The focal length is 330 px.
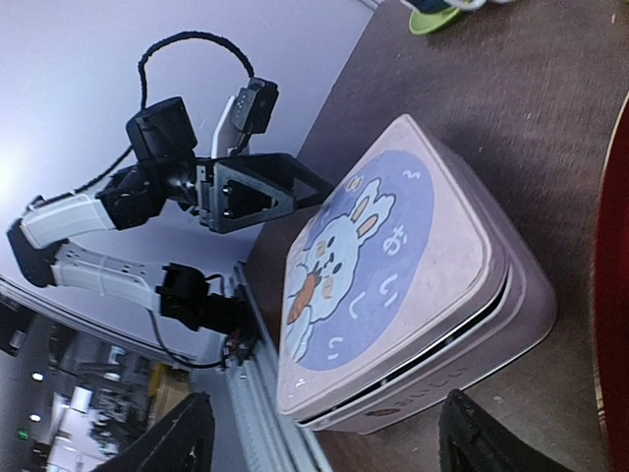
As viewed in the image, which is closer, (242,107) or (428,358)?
(428,358)

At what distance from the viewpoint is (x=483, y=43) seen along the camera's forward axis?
27.2cm

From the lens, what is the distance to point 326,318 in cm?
20.4

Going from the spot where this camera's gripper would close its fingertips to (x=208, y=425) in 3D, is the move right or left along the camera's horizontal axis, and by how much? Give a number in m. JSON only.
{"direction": "left", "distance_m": 0.037}

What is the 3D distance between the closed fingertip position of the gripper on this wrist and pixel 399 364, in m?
0.07

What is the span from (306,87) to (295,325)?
614mm

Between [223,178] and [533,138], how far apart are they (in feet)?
0.81

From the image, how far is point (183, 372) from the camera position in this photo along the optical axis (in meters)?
0.74

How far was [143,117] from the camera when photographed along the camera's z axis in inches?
11.94

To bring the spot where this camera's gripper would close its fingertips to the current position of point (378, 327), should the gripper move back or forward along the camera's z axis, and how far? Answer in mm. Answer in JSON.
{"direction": "forward", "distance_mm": 69}

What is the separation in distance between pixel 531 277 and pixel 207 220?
0.27m

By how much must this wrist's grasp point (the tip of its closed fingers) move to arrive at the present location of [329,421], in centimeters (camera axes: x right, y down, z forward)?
(0.5, 6.5, 9.8)

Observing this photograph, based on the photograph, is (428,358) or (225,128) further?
(225,128)

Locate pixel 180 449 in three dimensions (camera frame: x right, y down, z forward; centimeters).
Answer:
(-3.6, 5.6, 6.9)

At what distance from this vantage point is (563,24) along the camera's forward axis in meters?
0.18

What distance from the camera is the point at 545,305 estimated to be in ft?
0.44

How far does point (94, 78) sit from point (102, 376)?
43.67 inches

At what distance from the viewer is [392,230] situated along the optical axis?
185 mm

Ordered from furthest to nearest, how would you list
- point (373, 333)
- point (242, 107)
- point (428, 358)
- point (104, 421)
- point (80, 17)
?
point (104, 421), point (80, 17), point (242, 107), point (373, 333), point (428, 358)

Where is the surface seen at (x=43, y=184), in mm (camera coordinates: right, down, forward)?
(-592, -106, 541)

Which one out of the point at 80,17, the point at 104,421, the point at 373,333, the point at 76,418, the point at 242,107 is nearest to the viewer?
the point at 373,333

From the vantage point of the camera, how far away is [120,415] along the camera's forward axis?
2.39 meters

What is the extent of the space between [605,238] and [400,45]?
43.7 cm

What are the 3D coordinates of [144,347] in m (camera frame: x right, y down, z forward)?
(-0.414, 0.270, 0.688)

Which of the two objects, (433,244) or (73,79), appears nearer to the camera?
(433,244)

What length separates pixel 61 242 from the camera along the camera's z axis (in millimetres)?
429

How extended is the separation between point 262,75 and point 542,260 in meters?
0.67
